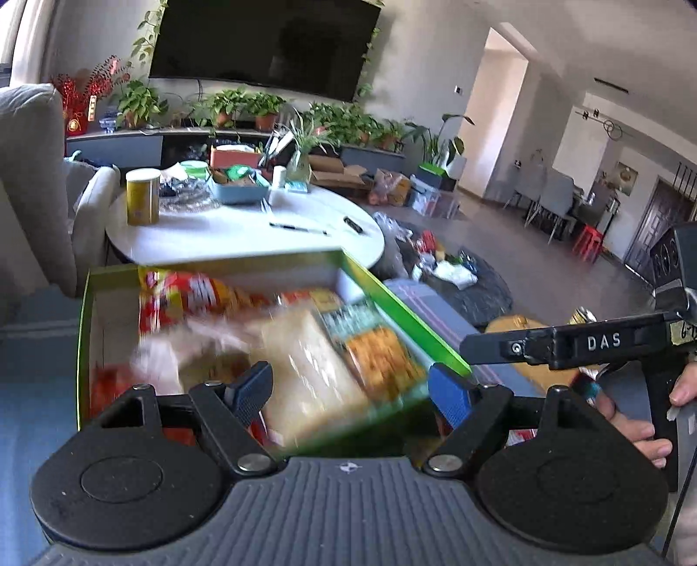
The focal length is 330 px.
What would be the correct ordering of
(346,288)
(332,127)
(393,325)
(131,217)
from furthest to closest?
(332,127), (131,217), (346,288), (393,325)

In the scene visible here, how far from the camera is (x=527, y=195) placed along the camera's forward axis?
341.0 cm

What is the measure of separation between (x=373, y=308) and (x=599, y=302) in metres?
2.951

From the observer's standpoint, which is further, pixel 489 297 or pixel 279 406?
pixel 489 297

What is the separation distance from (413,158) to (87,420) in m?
2.854

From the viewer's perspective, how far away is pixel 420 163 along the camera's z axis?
8.592 feet

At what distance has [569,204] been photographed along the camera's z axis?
2880 mm

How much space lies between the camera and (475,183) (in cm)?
369.6

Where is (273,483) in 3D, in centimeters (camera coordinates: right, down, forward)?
(-1.4, 3.7, 5.4)

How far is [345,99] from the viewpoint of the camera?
2.139 m

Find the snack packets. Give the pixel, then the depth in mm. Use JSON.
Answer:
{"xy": [374, 353], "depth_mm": 234}

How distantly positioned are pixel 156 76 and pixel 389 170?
6.148ft

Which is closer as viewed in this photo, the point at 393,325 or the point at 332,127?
the point at 393,325

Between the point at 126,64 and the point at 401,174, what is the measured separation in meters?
2.259

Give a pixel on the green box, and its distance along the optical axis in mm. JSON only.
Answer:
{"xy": [409, 317], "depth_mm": 271}

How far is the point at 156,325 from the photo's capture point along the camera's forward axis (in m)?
0.197

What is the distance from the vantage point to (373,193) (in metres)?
2.324

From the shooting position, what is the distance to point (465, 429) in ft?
0.236

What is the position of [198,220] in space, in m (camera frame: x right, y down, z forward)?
(-0.328, -0.154, 0.654)
